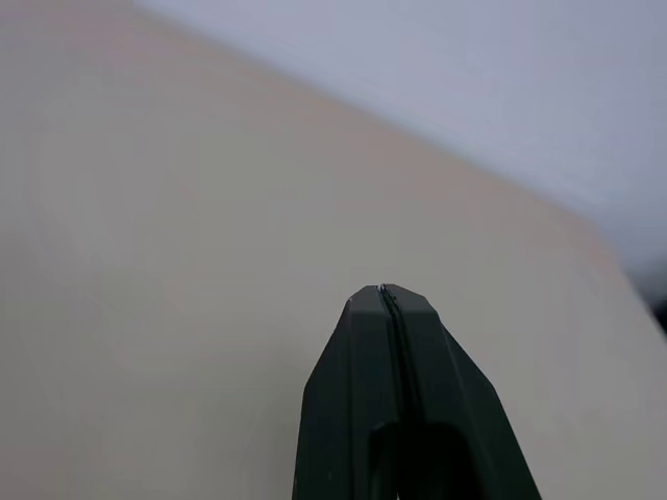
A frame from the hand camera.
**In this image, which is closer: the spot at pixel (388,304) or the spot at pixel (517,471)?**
spot at pixel (517,471)

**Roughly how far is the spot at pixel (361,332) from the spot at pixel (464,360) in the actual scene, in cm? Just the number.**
1.8

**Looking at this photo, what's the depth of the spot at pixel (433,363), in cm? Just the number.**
6.5

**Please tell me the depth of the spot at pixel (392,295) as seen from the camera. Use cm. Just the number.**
8.3

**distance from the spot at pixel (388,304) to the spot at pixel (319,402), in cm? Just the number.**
2.6

